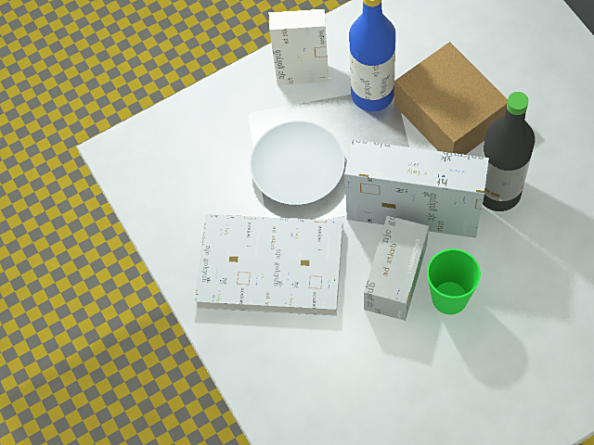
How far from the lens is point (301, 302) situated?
1935 millimetres

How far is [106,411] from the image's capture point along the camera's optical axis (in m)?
2.642

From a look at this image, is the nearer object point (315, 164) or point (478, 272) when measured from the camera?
point (478, 272)

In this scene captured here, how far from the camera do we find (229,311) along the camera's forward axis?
77.49 inches

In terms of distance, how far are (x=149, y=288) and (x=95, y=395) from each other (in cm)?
27.3

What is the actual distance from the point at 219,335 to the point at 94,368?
0.815 meters

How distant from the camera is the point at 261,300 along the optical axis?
6.367ft

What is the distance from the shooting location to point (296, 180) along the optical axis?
6.743 feet

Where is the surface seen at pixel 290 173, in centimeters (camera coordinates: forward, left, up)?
(206.1, 1.2, 8.3)

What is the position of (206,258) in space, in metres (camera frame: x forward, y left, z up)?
(1.978, 0.148, -0.059)

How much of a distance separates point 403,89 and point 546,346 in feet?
1.597

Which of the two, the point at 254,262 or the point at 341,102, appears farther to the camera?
the point at 341,102

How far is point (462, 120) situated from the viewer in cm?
199.6

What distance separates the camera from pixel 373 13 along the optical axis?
1.875 m

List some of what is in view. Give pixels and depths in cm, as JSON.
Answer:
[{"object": "bowl", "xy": [297, 162], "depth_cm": 206.9}, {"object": "bottle", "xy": [508, 155], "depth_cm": 184.0}]

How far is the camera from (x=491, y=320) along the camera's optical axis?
193.5cm

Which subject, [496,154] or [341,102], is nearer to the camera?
[496,154]

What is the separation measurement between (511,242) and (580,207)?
13.3 centimetres
